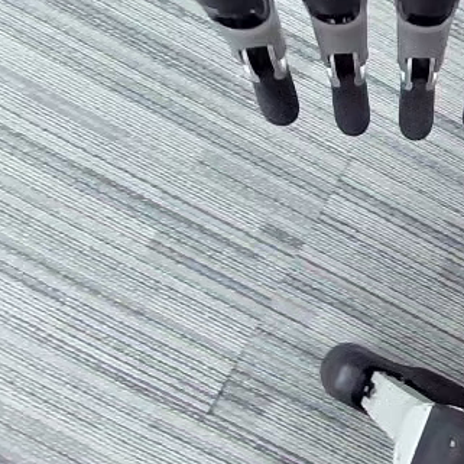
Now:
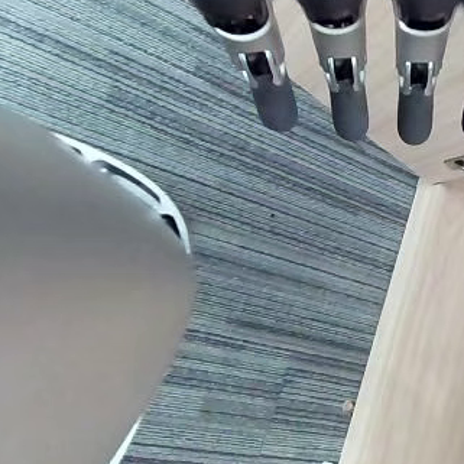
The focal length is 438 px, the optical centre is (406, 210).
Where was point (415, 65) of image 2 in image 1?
on the gripper
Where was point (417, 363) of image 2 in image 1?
out of view
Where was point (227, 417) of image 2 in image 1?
out of view
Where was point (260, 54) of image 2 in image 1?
on the gripper
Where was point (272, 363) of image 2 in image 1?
out of view
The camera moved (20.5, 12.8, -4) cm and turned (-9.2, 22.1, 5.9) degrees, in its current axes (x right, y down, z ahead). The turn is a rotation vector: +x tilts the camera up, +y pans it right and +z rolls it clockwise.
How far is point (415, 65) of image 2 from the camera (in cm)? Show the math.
Match in image 1: it moves with the camera, so can't triangulate
Depth by eye ~ 13.6 cm
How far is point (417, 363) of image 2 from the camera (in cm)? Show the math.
Match in image 1: out of view, so can't triangulate
Depth by eye ~ 63.0 cm
